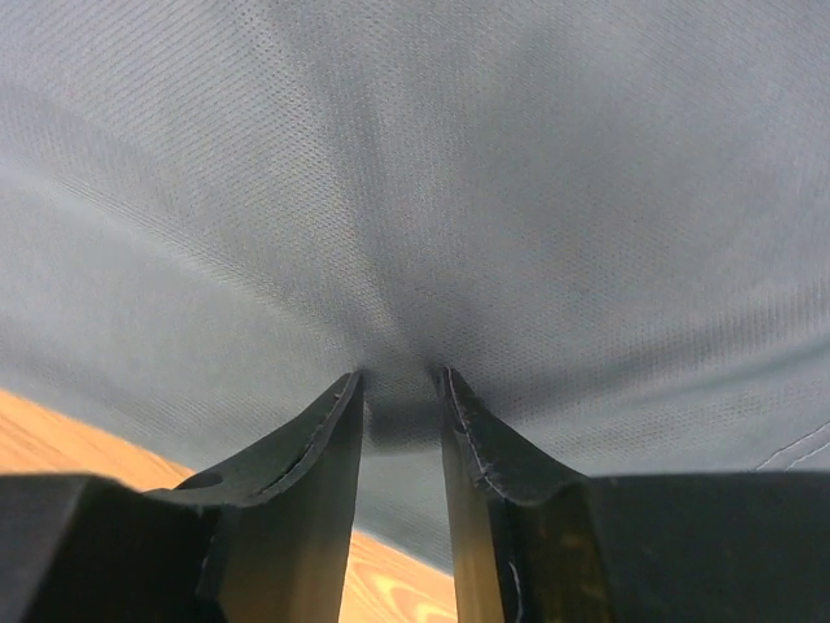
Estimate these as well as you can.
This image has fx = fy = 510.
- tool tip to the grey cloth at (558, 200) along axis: 0.5 inches
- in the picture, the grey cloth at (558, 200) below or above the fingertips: Above
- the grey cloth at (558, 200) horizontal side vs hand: Right
